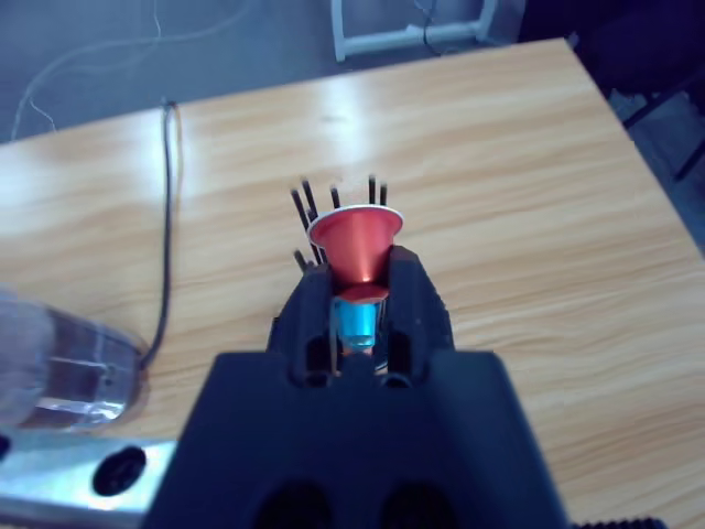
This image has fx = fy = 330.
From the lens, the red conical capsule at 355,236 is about 0.117 m away.
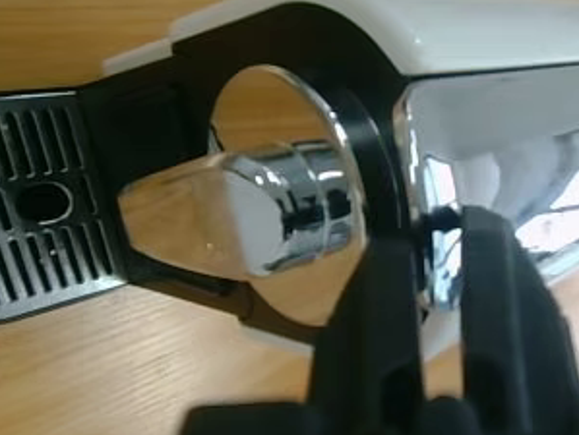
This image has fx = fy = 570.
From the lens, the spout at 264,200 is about 0.130 m away.
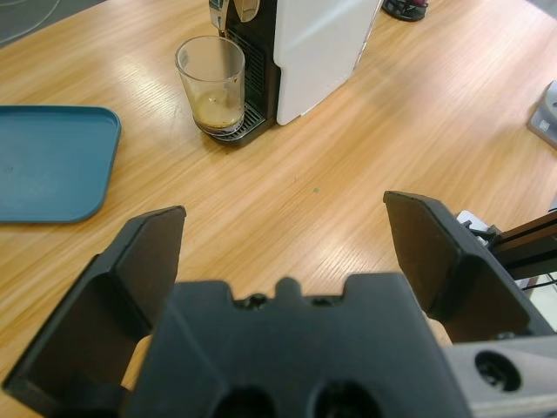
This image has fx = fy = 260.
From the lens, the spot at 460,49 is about 0.518 m away.
